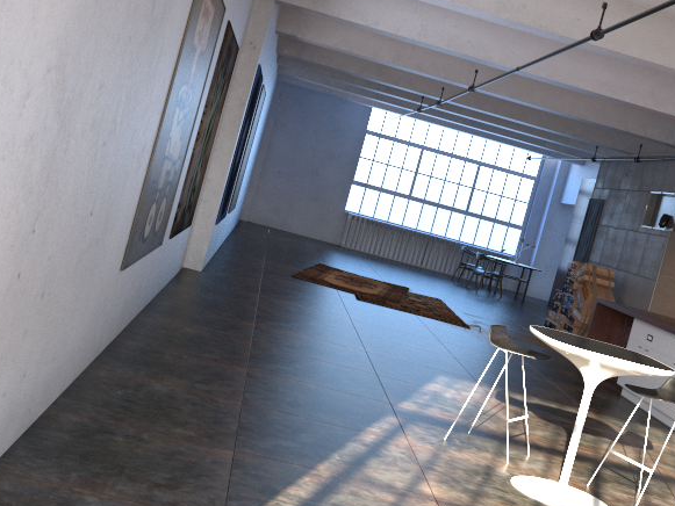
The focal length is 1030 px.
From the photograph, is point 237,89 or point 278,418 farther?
point 237,89

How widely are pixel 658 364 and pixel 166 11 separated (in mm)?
3523

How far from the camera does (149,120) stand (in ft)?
20.2

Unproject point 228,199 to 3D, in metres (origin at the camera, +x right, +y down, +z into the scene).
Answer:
(-1.55, -0.77, 14.76)

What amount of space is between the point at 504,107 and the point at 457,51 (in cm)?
603

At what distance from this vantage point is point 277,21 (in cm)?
1506

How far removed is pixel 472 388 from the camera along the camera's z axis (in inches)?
373

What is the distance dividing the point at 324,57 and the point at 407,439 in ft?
40.8

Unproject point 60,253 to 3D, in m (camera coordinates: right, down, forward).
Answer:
(-1.20, 0.00, 4.56)

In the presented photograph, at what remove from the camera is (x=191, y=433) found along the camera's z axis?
18.3 feet

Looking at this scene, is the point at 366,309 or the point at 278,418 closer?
the point at 278,418

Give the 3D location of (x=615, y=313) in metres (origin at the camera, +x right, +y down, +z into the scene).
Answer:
(3.50, 0.77, 12.83)

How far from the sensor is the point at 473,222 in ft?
86.0

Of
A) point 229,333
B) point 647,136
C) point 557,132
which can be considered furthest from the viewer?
point 557,132

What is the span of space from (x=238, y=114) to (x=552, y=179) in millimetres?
15016

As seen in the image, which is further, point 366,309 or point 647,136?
point 647,136

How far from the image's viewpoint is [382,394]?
8.07 metres

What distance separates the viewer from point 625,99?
12.9 meters

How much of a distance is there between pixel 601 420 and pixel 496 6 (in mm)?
4071

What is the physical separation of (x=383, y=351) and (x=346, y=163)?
15.8m

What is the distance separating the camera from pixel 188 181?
10093 millimetres

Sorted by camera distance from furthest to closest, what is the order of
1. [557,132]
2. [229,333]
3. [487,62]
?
[557,132] > [487,62] > [229,333]

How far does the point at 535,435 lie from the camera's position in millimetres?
7996
